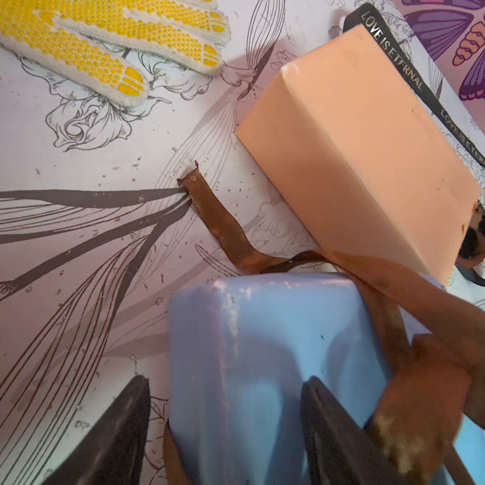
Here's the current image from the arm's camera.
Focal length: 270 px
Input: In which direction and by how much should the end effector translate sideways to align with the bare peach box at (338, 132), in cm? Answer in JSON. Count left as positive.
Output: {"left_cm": -7.0}
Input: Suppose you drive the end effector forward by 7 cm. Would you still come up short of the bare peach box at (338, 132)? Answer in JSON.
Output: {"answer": true}
